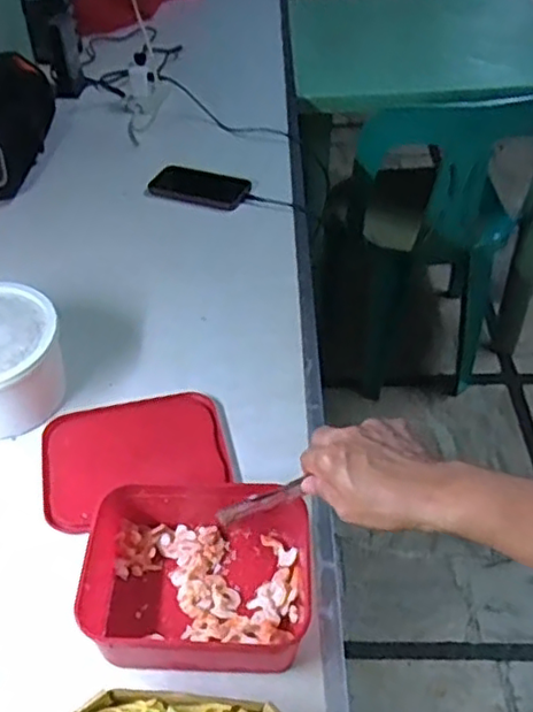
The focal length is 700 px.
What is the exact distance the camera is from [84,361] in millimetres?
840

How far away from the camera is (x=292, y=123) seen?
4.317 ft

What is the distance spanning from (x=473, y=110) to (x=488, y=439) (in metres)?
0.738

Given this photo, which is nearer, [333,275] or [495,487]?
[495,487]

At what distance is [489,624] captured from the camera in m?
1.346

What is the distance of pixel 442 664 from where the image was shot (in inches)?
51.11

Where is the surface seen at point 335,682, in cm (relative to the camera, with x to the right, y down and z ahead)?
(5.9, 27.6, 57.6)

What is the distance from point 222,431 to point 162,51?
3.703 ft

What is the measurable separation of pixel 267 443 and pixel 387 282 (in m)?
1.329

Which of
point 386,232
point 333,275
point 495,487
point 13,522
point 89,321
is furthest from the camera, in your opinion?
point 333,275

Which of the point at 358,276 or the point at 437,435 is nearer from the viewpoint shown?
the point at 437,435

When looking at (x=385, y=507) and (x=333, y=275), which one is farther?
(x=333, y=275)

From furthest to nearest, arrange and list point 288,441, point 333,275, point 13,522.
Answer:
1. point 333,275
2. point 288,441
3. point 13,522

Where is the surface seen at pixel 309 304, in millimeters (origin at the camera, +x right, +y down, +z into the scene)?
(57, -68, 952)

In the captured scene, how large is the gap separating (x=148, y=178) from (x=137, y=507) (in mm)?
693

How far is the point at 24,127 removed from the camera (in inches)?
46.95

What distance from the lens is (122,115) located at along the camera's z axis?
135.8cm

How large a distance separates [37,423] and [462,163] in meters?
0.967

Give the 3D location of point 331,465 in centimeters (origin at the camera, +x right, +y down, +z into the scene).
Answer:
(4.7, 7.9, 50.5)

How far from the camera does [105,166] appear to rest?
1241 millimetres

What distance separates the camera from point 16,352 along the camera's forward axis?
743mm

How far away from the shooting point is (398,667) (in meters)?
1.274

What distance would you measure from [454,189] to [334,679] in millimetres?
1078
